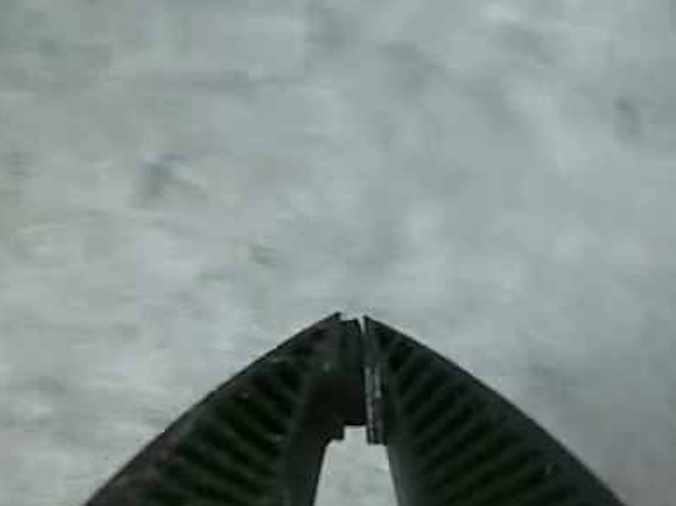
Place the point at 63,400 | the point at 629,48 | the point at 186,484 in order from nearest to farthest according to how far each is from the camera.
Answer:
the point at 186,484 < the point at 629,48 < the point at 63,400

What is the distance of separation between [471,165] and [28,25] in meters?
0.111

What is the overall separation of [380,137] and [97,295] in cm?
8.9

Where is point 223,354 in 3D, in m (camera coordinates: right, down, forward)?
(-0.032, 0.028, 0.229)

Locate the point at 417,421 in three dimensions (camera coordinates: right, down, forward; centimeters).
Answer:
(1.1, 2.3, 10.8)

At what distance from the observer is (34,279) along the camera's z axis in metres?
0.223

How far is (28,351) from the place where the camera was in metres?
0.233

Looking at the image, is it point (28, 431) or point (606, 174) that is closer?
point (606, 174)

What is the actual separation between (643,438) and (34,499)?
185 millimetres

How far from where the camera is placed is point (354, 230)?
20.9 centimetres

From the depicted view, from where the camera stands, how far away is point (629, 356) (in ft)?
0.718

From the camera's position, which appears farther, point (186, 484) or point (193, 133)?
point (193, 133)

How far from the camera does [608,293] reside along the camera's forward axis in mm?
211

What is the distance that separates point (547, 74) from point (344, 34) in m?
0.049

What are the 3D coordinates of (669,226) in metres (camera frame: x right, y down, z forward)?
(0.086, -0.007, 0.201)

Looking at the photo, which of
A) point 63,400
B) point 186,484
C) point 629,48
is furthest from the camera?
point 63,400

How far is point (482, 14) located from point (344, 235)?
66 mm

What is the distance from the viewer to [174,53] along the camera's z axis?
0.192 metres

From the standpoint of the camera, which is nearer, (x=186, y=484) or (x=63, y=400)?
(x=186, y=484)

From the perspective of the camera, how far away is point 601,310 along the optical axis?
0.700 ft

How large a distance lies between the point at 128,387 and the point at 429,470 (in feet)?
0.506

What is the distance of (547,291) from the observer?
0.697 ft

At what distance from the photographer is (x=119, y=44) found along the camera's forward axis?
0.192 meters
